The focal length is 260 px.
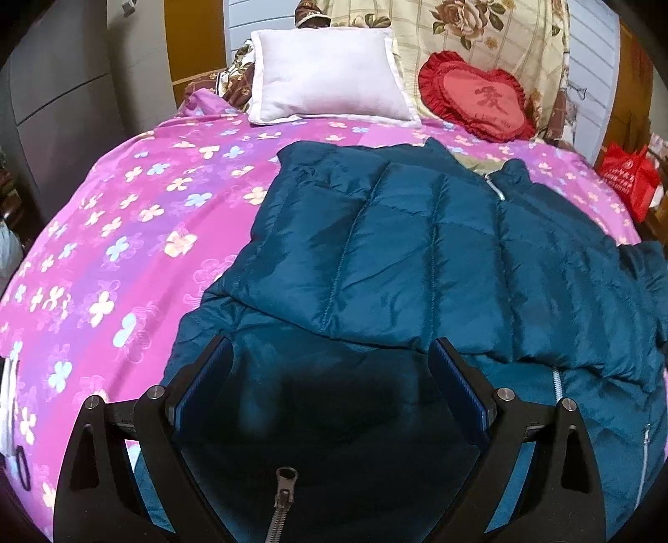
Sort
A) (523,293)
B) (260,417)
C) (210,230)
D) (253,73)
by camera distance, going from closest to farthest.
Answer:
(260,417)
(523,293)
(210,230)
(253,73)

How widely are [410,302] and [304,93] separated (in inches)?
21.76

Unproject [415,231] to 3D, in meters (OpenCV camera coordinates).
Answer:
(0.062, -0.031, 0.179)

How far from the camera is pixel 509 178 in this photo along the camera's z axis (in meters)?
0.28

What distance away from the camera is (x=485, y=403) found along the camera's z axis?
64 mm

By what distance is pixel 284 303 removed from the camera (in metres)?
0.15

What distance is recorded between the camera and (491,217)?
0.20m

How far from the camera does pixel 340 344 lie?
0.470 feet

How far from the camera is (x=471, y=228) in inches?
7.23

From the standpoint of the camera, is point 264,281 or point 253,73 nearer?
point 264,281

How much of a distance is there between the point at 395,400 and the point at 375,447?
27 millimetres

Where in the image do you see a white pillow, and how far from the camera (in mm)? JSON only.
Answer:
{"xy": [329, 79], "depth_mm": 482}

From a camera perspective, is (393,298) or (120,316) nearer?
(393,298)

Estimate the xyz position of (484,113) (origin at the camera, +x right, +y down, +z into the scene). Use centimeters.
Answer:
(48.6, -50.5, 58.6)

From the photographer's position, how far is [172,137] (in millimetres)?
425

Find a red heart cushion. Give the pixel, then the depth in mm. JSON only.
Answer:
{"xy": [479, 96], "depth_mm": 578}

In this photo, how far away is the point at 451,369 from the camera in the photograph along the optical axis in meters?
0.09

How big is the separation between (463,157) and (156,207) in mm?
466

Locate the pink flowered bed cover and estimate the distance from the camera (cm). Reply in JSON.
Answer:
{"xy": [125, 233], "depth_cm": 24.9}

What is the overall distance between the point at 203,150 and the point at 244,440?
462 mm

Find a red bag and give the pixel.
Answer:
(630,179)
